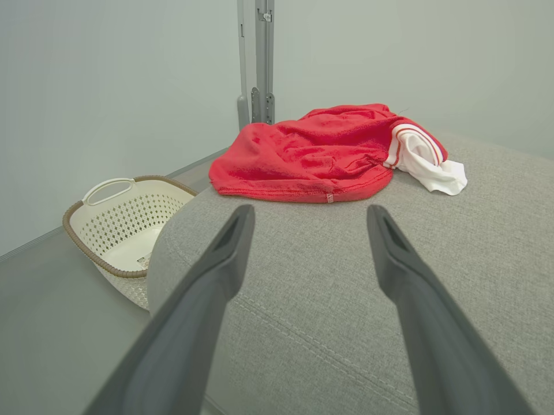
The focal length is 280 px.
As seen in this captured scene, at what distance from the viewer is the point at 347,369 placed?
188mm

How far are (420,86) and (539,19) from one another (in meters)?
0.27

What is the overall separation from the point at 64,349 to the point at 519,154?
0.77 meters

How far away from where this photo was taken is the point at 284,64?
2.924 feet

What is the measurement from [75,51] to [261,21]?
0.52 meters

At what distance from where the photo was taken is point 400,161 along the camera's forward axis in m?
0.33

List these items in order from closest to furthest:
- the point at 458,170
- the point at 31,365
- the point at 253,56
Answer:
1. the point at 458,170
2. the point at 31,365
3. the point at 253,56

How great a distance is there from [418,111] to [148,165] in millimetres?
740

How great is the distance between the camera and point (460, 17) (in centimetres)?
58.9

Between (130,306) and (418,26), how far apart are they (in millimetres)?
881

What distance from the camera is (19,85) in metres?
0.49

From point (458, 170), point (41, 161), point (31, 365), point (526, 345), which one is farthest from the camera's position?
point (41, 161)

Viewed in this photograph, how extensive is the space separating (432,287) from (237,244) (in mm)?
57

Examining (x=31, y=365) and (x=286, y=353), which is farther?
(x=31, y=365)

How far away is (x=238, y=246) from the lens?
91mm

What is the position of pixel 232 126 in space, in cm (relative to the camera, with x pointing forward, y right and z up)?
(92.5, -14.4, 26.3)

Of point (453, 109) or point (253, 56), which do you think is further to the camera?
point (253, 56)

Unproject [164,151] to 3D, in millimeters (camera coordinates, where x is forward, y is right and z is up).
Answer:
(775, -298, 150)

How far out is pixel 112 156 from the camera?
2.210 feet

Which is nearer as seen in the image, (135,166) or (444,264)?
(444,264)

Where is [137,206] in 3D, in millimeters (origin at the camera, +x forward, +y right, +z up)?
(688, -326, 3)

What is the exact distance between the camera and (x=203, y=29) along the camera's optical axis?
71.1 centimetres

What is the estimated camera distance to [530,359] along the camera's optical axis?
0.18 metres
